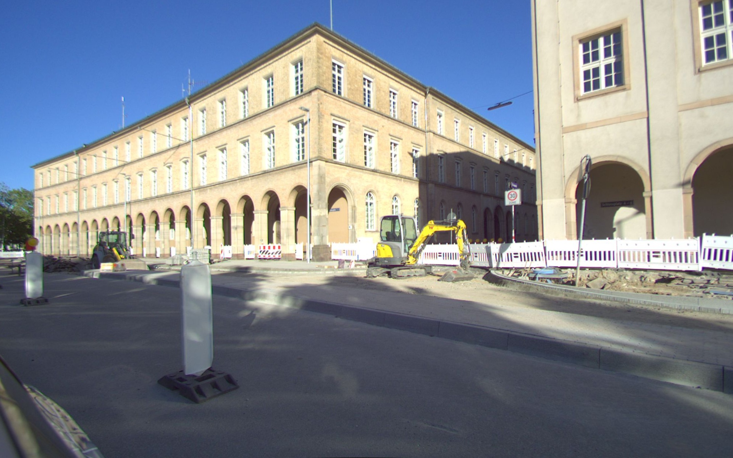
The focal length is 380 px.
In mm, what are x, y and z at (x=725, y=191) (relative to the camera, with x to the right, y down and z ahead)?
(12556, -1221, 13130)

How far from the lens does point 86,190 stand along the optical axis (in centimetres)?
4827

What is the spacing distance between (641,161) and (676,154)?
886 mm

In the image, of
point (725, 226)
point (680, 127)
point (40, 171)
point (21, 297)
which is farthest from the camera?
point (40, 171)

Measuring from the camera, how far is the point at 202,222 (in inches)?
1294

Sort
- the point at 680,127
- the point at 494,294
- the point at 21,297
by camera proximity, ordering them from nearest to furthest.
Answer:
the point at 494,294
the point at 21,297
the point at 680,127

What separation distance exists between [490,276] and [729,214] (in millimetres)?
8165

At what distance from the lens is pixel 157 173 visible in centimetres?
3702

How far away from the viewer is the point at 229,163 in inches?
1147

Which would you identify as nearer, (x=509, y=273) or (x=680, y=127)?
(x=680, y=127)

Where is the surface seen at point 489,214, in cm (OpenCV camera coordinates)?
(1396, -136, 4146)

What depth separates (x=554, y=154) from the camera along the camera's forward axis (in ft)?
46.3

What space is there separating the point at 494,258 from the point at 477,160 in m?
26.2

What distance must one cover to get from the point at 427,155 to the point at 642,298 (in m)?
24.8

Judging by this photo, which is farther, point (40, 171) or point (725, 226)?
point (40, 171)

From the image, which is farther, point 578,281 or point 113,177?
point 113,177

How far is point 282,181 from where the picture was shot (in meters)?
24.7

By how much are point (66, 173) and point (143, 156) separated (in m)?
22.8

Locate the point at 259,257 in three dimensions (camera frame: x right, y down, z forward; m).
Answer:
(-6.84, 1.94, 25.81)

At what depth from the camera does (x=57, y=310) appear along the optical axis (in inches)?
319

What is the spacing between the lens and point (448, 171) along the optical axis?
112ft

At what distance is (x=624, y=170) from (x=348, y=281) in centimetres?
1171

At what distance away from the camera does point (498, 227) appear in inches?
1880
